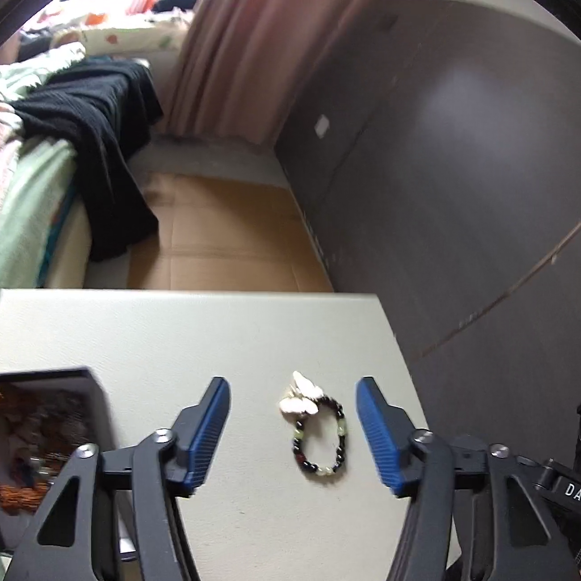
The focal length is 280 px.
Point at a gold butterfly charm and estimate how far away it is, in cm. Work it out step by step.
Pixel: (302, 396)
Edge pixels: (287, 390), (316, 404)
Size in the image = √((316 − 287)² + (404 − 390)²) = 32 px
True size ≈ 2.8 cm
Depth = focal length × true size / size in the image = 280 × 2.8 / 32 = 24.5 cm
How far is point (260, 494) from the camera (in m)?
0.176
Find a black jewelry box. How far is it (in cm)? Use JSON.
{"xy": [99, 430], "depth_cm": 11.4}
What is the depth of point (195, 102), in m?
1.003
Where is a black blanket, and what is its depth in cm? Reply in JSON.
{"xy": [109, 115], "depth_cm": 41.9}
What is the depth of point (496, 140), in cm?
40.7
